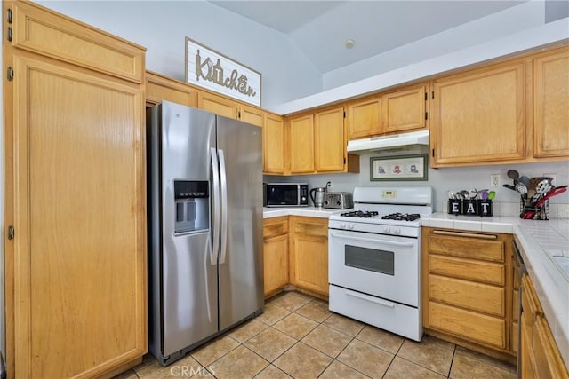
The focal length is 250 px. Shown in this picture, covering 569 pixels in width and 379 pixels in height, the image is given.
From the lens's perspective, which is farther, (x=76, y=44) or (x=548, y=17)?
(x=548, y=17)

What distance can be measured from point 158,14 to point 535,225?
11.3 feet

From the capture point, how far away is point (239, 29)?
9.78ft

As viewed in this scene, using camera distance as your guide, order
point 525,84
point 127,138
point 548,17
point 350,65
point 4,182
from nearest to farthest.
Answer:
point 4,182
point 127,138
point 525,84
point 548,17
point 350,65

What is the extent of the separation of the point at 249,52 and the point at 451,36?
7.52 ft

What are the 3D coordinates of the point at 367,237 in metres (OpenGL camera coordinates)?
(0.71, -0.41, -2.09)

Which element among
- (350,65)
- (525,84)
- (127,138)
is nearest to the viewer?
(127,138)

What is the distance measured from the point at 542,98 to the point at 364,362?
222 centimetres

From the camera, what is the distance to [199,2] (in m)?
2.62

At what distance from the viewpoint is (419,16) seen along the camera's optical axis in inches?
105

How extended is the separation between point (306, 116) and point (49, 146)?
241 cm

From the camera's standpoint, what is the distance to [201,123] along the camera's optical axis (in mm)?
1772

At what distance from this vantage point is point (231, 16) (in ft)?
9.53

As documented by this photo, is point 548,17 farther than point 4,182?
Yes

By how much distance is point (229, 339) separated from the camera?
193cm

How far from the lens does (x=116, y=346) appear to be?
1.48 metres

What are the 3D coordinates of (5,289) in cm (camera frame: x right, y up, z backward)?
(-131, -47, -116)

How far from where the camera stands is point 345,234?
2221 millimetres

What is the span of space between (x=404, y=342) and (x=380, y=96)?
218 centimetres

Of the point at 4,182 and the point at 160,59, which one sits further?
the point at 160,59

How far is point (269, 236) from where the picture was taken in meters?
2.53

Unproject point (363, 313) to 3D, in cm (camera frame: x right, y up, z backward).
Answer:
(68, -107, -212)

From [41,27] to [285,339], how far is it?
244 cm
